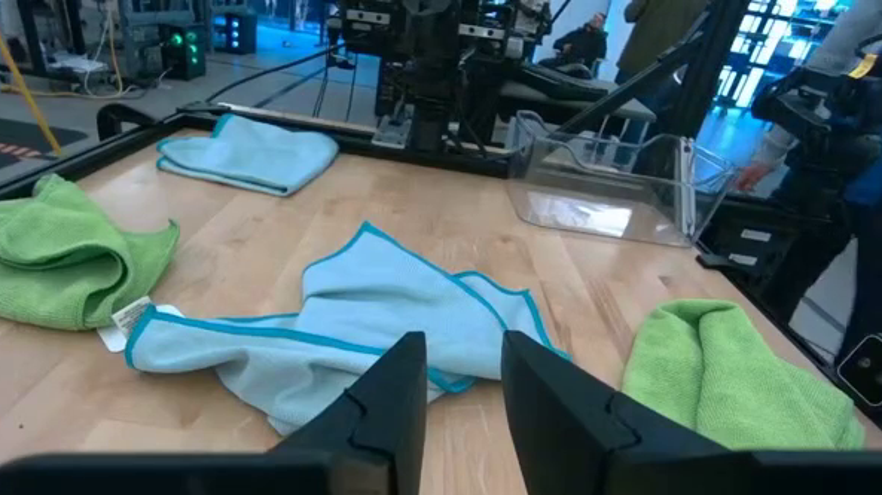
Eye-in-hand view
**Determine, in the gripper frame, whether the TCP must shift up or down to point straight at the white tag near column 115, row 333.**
down

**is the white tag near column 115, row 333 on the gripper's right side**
no

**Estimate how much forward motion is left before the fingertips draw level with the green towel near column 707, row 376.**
18.8cm

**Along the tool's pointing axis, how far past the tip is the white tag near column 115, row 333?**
17.7cm

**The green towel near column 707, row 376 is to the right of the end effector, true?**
yes

